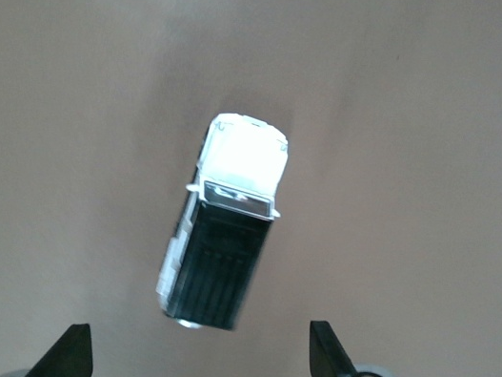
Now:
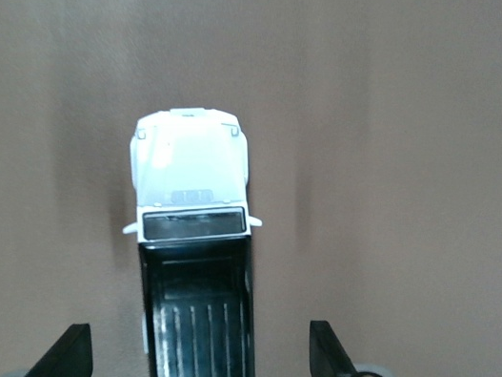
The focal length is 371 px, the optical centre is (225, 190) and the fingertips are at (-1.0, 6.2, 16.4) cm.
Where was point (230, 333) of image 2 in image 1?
[235, 280]
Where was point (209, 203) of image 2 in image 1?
[249, 189]
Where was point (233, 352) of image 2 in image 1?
[233, 293]
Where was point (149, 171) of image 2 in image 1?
[217, 154]
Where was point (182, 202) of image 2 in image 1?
[232, 182]
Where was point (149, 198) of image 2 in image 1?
[211, 172]
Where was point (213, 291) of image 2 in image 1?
[235, 248]
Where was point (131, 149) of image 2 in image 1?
[209, 133]
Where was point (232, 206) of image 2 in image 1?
[264, 197]
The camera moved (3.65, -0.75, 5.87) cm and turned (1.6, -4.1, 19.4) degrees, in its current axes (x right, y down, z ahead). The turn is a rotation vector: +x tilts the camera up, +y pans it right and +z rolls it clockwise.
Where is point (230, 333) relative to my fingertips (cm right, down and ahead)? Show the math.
Same point in image 1: (235, 280)
Lens distortion: small
With the camera's turn undone = (235, 280) rotated by (-1.6, 4.1, -19.4) degrees = (293, 278)
Shift in x = 293 − 230 = 63 px
Pixels from centre = 293 − 225 = 68 px
Depth = (focal length × move right − pixels from centre × move ahead) ÷ shift = (371 × 3.65 − 68 × 5.87) ÷ 63 = (1354.15 − 399.16) ÷ 63 = 954.99 ÷ 63 = 15.2 cm
Right of the camera = (x − centre x) × depth ÷ focal length = (230 − 225) × 15.2 ÷ 371 = 0.2 cm
Down from the camera = (y − centre y) × depth ÷ focal length = (333 − 190) × 15.2 ÷ 371 = 5.9 cm
From the fingertips = (right, down, depth) − fingertips = (0.2, 5.9, 15.2) − (-1.0, 6.2, 16.4) = (1.2, -0.3, -1.2) cm
If I closed now, would that point be between the fingertips? yes
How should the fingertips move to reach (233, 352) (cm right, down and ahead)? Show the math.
Same point in image 1: (233, 293)
Lens distortion: small
With the camera's turn undone = (233, 293) rotated by (-1.6, 4.1, -19.4) degrees = (295, 292)
Shift in x = 295 − 233 = 62 px
Pixels from centre = 295 − 225 = 70 px
Depth = (focal length × move right − pixels from centre × move ahead) ÷ shift = (371 × 3.65 − 70 × 5.87) ÷ 62 = (1354.15 − 410.9) ÷ 62 = 943.25 ÷ 62 = 15.2 cm
Right of the camera = (x − centre x) × depth ÷ focal length = (233 − 225) × 15.2 ÷ 371 = 0.3 cm
Down from the camera = (y − centre y) × depth ÷ focal length = (352 − 190) × 15.2 ÷ 371 = 6.6 cm
From the fingertips = (right, down, depth) − fingertips = (0.3, 6.6, 15.2) − (-1.0, 6.2, 16.4) = (1.3, 0.4, -1.2) cm
If I closed now, would that point be between the fingertips? yes
